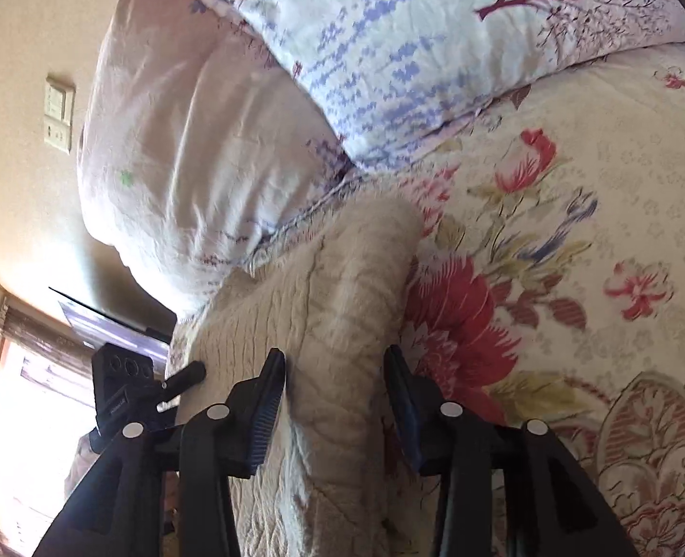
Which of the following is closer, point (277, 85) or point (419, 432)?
point (419, 432)

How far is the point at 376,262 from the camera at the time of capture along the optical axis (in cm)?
12.3

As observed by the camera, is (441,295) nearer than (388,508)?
No

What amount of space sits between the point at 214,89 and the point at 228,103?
0.020 m

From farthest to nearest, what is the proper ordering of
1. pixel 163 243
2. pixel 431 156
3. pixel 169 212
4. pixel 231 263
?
pixel 231 263 > pixel 163 243 > pixel 169 212 > pixel 431 156

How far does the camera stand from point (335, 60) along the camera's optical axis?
153 millimetres

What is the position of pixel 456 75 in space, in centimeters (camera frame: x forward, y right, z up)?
(13.1, 6.6, 11.6)

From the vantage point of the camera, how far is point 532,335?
9.8 cm

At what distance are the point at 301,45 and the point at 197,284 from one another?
34.7 centimetres

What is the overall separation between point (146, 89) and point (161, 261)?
229mm

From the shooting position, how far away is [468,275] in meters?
0.134

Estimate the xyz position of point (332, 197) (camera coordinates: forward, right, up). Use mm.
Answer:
(263, -9, 74)

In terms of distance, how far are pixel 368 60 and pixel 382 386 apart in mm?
178

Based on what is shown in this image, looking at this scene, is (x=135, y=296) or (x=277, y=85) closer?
(x=277, y=85)

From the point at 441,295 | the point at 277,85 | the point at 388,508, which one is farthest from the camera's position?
the point at 277,85

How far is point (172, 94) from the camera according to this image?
198mm

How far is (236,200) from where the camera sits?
27.5 centimetres

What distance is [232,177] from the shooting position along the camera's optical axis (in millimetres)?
257

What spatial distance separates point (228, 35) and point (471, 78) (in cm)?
20.1

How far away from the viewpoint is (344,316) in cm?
11.6

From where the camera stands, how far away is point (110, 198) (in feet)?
0.905

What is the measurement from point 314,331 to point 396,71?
0.153 meters

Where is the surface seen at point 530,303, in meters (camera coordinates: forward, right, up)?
(0.103, 0.077, -0.010)
